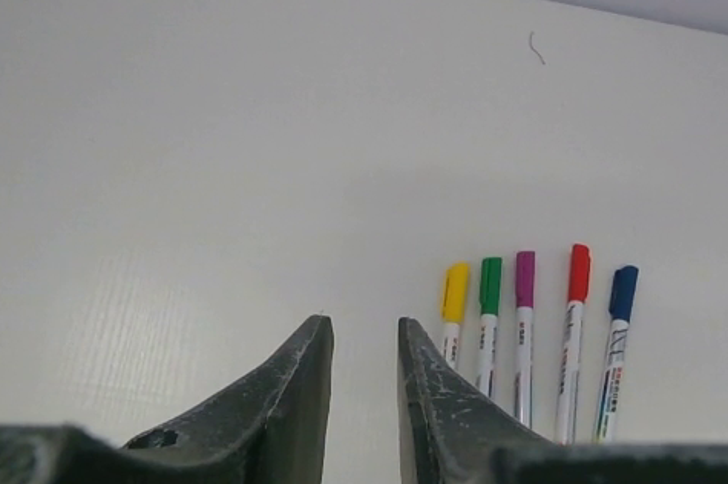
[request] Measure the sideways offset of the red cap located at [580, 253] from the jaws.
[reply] Right: 12.4 centimeters
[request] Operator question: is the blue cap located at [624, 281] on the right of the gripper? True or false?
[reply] True
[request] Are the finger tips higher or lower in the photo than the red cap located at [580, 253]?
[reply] Lower
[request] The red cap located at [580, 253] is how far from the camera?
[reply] 40.1 centimeters
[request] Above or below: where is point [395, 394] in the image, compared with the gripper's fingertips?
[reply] Below
